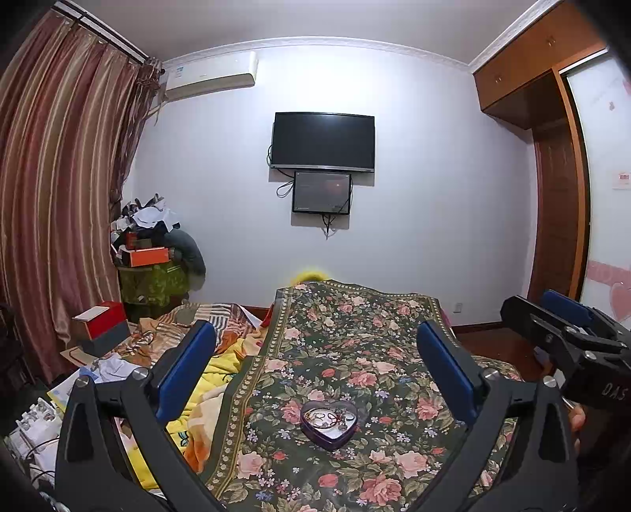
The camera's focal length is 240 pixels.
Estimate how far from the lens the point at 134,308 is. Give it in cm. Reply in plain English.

Along the camera's viewing axis, the point at 134,308 is 140.2 centimetres out.

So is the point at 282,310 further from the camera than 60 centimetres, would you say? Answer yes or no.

yes

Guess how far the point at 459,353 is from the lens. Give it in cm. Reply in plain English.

In camera coordinates, the point at 459,353 has a depth of 8.0 centimetres.

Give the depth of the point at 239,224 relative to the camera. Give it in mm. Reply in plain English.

The range from the camera to the point at 239,224 is 1756 millimetres.

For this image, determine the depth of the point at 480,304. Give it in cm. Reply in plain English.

Measured from the camera, the point at 480,304 is 181.5 centimetres away.

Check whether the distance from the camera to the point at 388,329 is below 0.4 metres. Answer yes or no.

no

